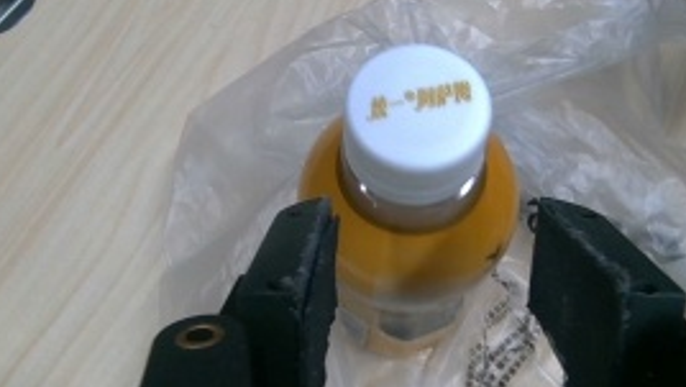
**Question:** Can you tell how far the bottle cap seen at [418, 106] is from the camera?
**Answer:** 11.2 cm.

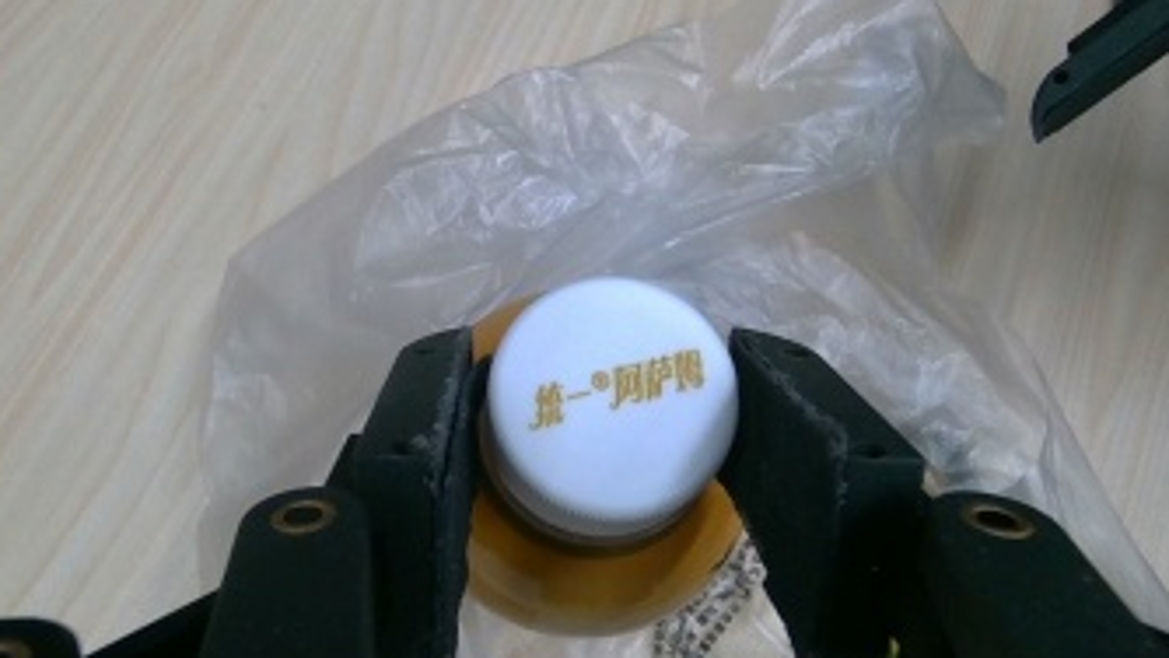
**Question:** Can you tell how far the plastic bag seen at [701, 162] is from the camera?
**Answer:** 23.9 cm.

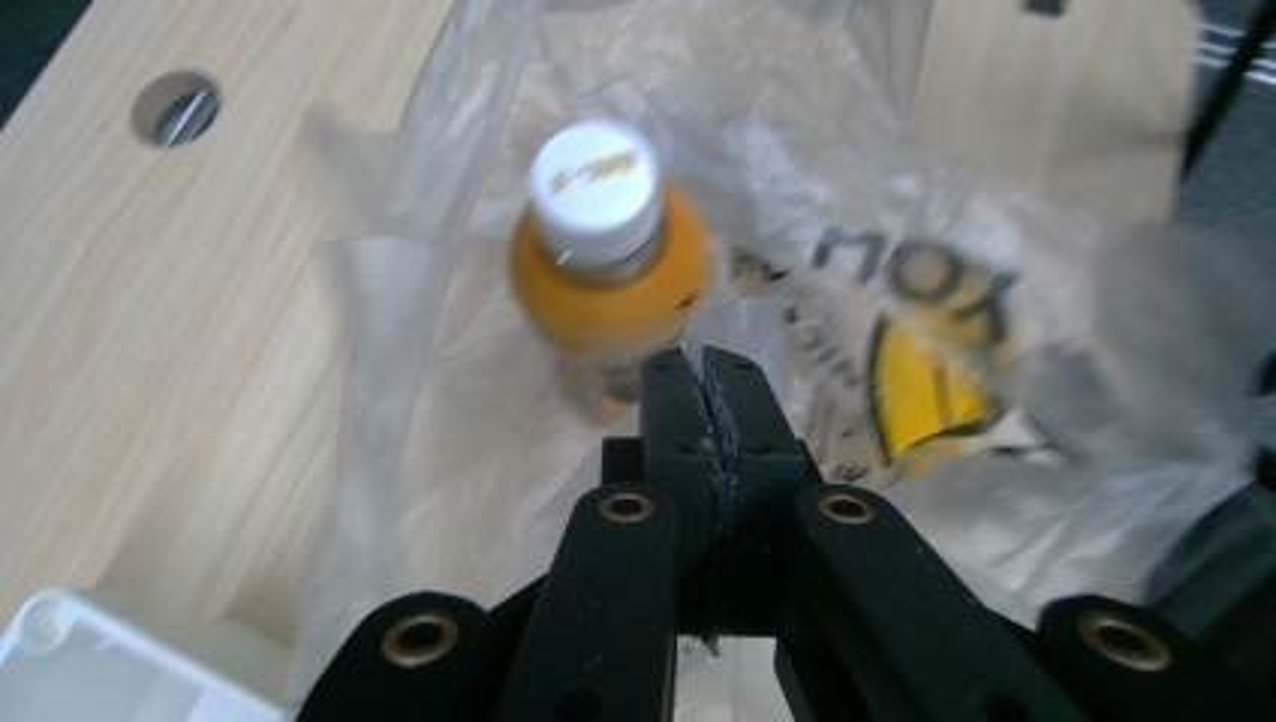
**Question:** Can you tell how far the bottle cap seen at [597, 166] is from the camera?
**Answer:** 15.2 cm.

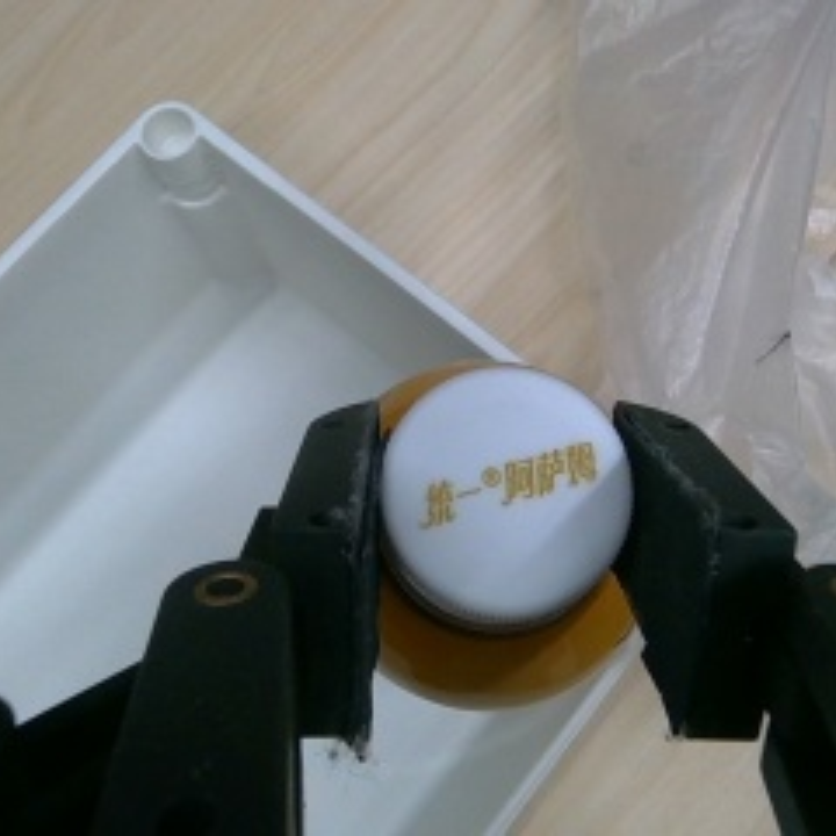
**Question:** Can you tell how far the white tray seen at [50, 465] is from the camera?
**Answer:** 27.4 cm.

